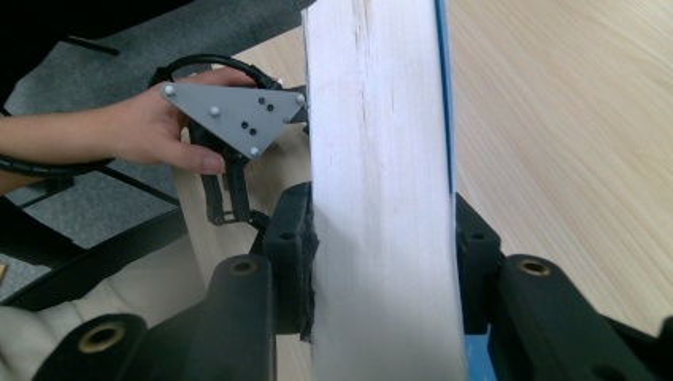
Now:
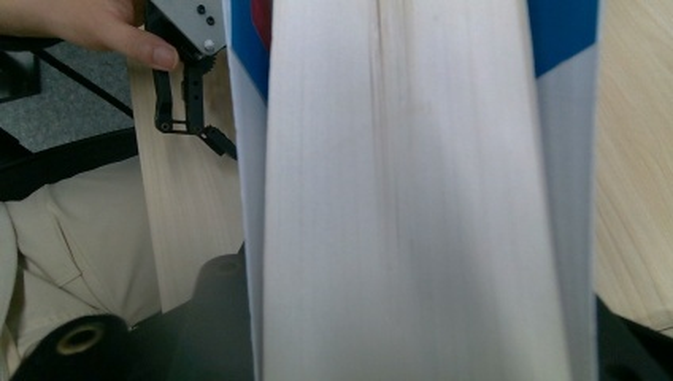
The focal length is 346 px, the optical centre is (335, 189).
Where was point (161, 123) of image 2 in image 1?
[214, 217]
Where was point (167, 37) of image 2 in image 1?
[213, 147]
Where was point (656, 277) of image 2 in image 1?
out of view
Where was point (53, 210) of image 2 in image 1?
[115, 302]
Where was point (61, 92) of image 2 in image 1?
[91, 182]
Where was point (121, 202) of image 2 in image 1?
[175, 285]
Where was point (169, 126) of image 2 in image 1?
[221, 219]
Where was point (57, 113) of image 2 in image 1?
[91, 201]
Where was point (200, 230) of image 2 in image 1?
hidden
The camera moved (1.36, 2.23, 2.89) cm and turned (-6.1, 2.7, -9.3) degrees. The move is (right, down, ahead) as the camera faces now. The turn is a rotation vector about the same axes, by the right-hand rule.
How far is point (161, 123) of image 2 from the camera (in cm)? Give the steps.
Same point in image 1: (214, 217)
Lens distortion: small
Corrected for the turn = (214, 217) rotated by (6.1, -2.7, 9.3) degrees = (195, 159)
Shift in y = 159 - 123 = 36 px
Pixels from centre = 159 - 189 = -30 px
Depth = (focal length * move down - pixels from centre * move ahead) / shift = (346 * 2.23 - (-30) * 2.89) / 36 = (771.58 - (-86.7)) / 36 = 858.28 / 36 = 23.8 cm
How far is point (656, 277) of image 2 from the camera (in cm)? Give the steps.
Same point in image 1: out of view, so can't triangulate
Depth: about 26.6 cm
